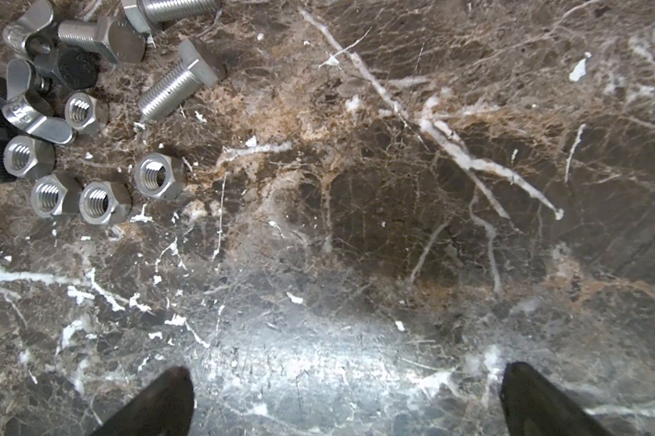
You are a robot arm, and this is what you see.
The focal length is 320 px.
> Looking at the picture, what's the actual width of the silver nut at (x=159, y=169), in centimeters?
2.9 cm
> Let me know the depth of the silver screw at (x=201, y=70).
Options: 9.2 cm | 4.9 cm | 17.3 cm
17.3 cm
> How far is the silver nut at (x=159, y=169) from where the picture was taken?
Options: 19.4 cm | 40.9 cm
19.4 cm
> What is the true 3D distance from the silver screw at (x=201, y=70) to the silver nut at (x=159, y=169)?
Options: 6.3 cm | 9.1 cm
6.3 cm
